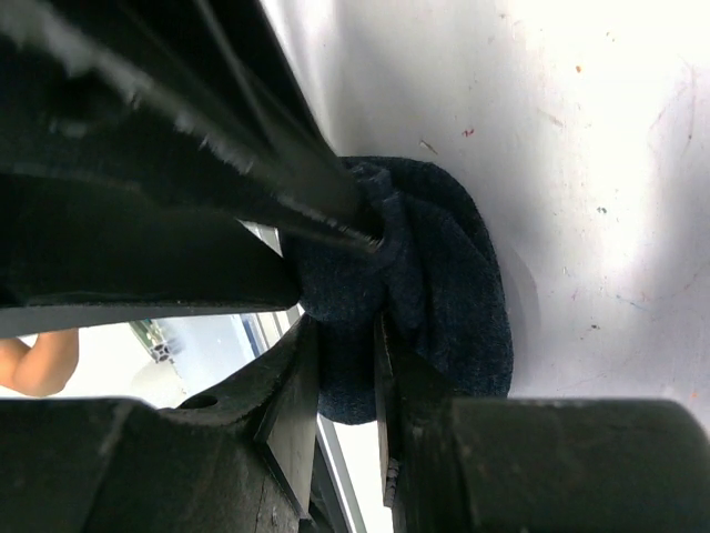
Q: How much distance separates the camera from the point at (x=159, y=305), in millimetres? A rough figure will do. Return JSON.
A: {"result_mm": 97}
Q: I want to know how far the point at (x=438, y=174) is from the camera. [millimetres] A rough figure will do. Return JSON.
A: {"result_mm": 118}
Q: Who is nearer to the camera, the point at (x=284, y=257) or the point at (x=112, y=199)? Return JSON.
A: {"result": "point at (x=112, y=199)"}
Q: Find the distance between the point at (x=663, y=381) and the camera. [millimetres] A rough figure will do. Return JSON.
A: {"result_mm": 96}
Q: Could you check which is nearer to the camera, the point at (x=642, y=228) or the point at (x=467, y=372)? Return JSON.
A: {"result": "point at (x=642, y=228)"}
